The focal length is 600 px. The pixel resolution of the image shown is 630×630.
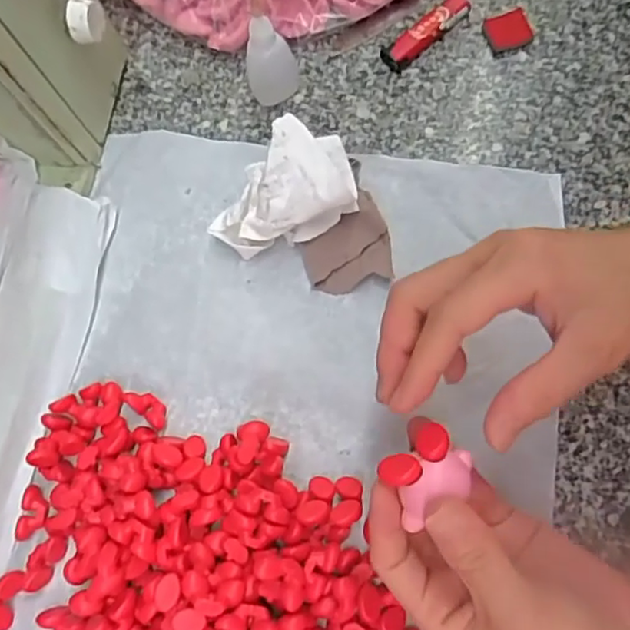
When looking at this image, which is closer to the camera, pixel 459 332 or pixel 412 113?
pixel 459 332

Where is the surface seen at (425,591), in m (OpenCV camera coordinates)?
(0.046, 0.115, 0.248)

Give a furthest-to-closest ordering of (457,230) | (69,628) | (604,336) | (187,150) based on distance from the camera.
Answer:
1. (187,150)
2. (457,230)
3. (69,628)
4. (604,336)

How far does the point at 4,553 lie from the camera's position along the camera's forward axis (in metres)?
0.355

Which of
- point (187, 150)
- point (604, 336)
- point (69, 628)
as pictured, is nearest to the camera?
point (604, 336)

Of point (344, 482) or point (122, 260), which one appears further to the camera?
point (122, 260)

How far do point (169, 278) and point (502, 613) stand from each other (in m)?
0.286

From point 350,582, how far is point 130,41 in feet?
1.395

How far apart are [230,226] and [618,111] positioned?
0.902 feet

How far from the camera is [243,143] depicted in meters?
0.431

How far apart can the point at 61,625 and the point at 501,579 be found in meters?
0.245

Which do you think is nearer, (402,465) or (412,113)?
(402,465)

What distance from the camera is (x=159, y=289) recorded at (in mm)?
405

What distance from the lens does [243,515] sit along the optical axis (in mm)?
319

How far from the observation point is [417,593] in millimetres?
249

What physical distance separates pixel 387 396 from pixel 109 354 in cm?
21.5

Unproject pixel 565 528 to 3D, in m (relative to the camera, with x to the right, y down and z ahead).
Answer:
(0.138, 0.117, 0.323)

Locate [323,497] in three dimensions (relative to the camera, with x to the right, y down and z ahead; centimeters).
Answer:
(0.5, 10.2, 33.5)

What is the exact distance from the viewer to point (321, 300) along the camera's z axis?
0.390 m

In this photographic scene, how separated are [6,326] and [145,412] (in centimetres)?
10.6

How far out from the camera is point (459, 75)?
1.419 ft

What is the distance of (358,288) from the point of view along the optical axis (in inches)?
15.23

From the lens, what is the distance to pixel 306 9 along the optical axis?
441 millimetres
